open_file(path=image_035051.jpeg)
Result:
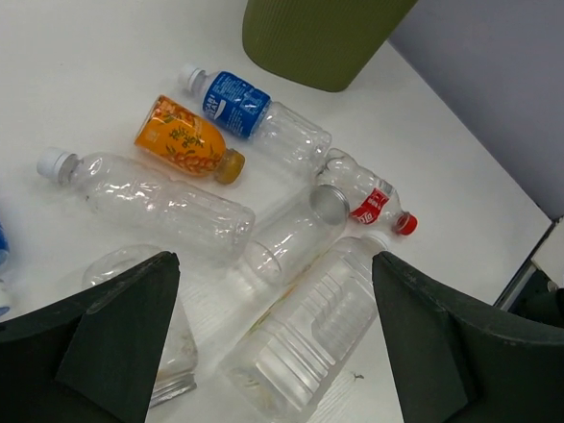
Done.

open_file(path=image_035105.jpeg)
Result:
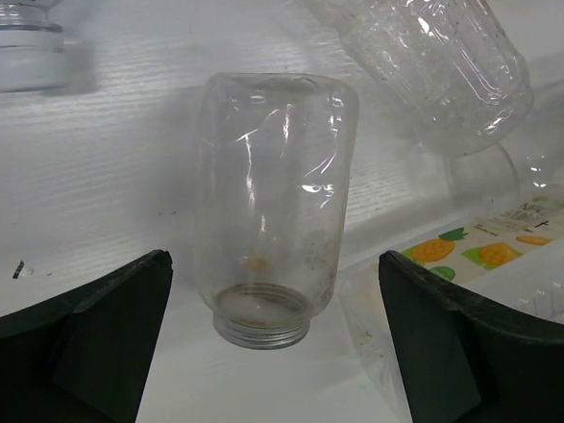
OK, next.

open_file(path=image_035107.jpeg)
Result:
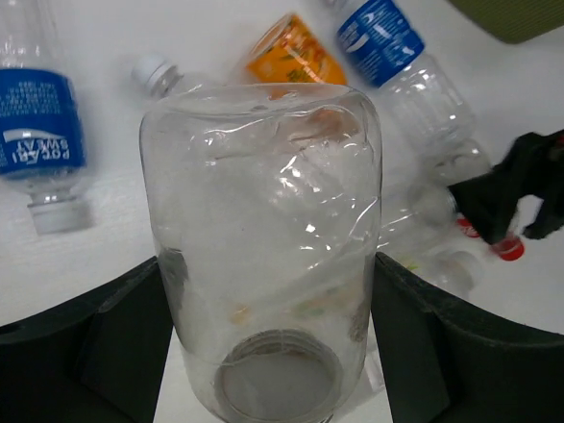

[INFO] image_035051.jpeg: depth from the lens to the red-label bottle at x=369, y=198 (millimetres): 475
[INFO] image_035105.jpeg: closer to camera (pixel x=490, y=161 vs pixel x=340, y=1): pixel x=340, y=1
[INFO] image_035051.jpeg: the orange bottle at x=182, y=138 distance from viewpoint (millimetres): 399
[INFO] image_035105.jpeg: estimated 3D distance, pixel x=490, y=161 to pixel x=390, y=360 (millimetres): 154
